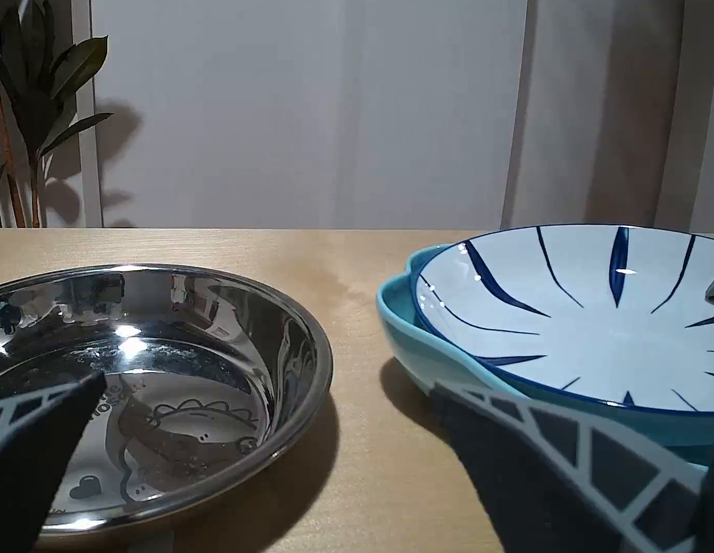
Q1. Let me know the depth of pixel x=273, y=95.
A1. ~1.55 meters

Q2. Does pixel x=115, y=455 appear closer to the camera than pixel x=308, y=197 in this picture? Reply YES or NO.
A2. YES

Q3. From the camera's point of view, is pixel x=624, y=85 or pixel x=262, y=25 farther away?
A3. pixel x=624, y=85

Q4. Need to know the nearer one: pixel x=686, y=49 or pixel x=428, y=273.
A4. pixel x=428, y=273

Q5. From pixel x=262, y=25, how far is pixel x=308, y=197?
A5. ~0.57 meters

